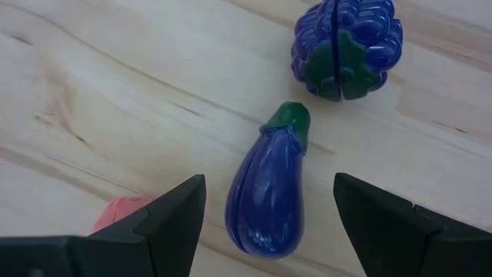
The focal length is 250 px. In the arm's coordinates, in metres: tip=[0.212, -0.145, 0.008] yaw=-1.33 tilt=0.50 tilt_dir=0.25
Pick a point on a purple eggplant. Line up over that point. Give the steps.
Purple eggplant: at (265, 195)
Spot straight below the gripper: (271, 183)
Gap right in the picture ≈ -0.003 m
Gap up in the picture ≈ -0.004 m
Picture right, in the arm's axes = (cos(yaw), sin(yaw)) = (cos(-1.33), sin(-1.33)) = (0.238, -0.971)
Picture up, in the arm's axes = (-sin(yaw), cos(yaw)) = (0.971, 0.238)
Move = gap right * picture right + gap up * picture up = -0.003 * (0.238, -0.971) + (-0.004) * (0.971, 0.238) = (-0.005, 0.002) m
Goal = tip + move = (0.212, -0.145) + (-0.005, 0.002) = (0.207, -0.143) m
Length of the move = sqrt((-0.005)^2 + 0.002^2) = 0.005 m
Lined up before the move (within 0.02 m)? 0.005 < 0.02, so yes
